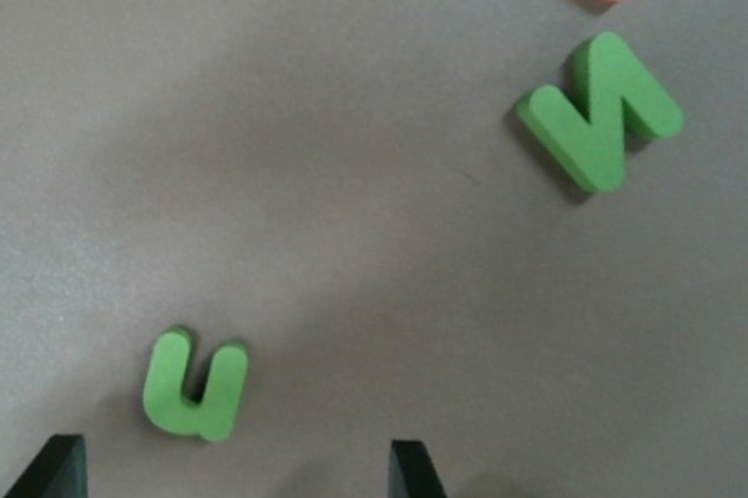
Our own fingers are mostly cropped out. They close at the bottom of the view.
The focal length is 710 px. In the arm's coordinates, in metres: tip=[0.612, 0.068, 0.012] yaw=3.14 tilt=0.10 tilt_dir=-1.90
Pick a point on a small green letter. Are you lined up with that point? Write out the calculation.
Small green letter: pixel (164, 395)
Where the gripper would land: (238, 463)
Gap right in the picture: about -0.018 m
Gap up in the picture: about 0.019 m
Picture right, in the arm's axes = (cos(yaw), sin(yaw)) = (cos(3.14), sin(3.14)) = (-1.000, 0.002)
Picture up, in the arm's axes = (-sin(yaw), cos(yaw)) = (-0.002, -1.000)
Move = gap right * picture right + gap up * picture up = -0.018 * (-1.000, 0.002) + 0.019 * (-0.002, -1.000) = (0.018, -0.019) m
Target = tip + move = (0.612, 0.068) + (0.018, -0.019) = (0.630, 0.049) m
Length of the move = sqrt(0.018^2 + (-0.019)^2) = 0.026 m
Lined up (within 0.02 m)? 0.026 >= 0.02, so no
